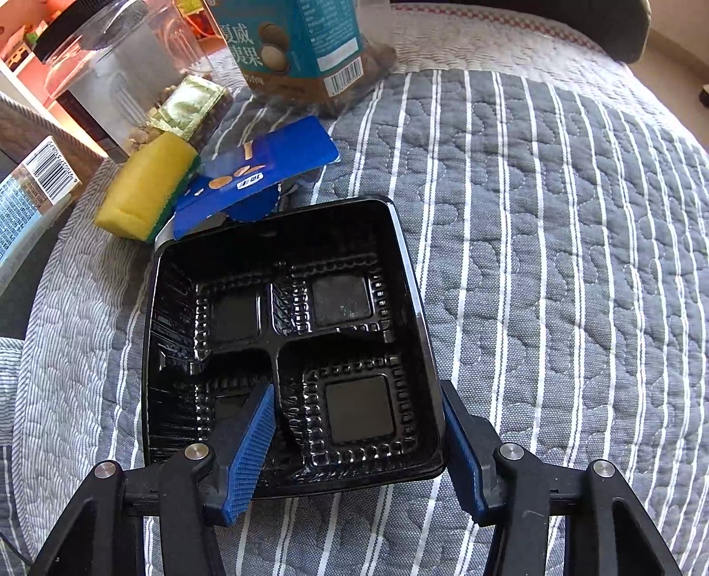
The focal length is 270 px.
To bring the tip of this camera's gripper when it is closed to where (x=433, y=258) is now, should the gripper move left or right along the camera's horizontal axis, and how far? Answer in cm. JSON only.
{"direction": "right", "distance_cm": 4.0}

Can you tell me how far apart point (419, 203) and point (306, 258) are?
0.07 m

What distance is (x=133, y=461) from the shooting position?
0.419ft

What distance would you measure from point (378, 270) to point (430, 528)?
121mm

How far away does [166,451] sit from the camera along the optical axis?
0.10 m

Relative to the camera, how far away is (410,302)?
0.11m

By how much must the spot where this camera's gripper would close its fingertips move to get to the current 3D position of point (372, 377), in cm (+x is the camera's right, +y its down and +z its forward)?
(0.8, -0.6, -1.0)

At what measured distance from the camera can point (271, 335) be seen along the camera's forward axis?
0.378 feet

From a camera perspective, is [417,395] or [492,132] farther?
[492,132]

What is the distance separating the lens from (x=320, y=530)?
108 millimetres

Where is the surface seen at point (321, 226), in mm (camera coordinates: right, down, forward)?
(-12, -33, 128)

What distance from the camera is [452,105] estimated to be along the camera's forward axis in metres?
0.16

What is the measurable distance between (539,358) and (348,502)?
109 millimetres

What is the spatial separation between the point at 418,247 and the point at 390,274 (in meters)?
0.03

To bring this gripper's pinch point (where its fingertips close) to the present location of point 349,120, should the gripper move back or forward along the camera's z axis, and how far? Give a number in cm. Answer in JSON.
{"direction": "forward", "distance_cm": 4.5}

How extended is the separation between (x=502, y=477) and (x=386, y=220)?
105 mm

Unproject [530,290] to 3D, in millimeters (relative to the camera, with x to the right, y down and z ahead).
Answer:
(89, -6, 128)

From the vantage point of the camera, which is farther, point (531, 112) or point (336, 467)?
point (531, 112)

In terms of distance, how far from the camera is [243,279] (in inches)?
5.41

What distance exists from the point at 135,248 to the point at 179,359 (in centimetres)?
11.5

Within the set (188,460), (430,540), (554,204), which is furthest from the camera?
(554,204)

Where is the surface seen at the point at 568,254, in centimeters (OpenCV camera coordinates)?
(11.8, -2.6, 12.9)

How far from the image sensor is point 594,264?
0.12 metres

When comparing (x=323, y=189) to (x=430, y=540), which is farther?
(x=323, y=189)

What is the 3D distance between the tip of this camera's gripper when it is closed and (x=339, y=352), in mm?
18

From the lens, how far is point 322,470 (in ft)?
0.34

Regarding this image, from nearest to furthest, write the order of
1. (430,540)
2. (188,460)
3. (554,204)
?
(188,460) < (430,540) < (554,204)
